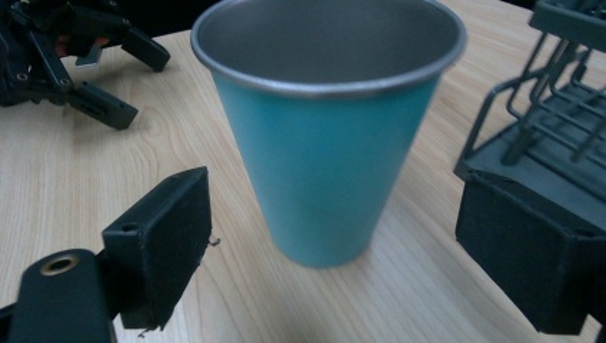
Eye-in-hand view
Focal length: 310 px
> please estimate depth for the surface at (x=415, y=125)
about 11.0 cm
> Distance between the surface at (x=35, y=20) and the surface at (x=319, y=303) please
about 27.0 cm
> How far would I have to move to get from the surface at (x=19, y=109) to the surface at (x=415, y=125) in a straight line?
about 33.8 cm
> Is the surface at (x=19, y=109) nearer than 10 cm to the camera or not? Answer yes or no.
no
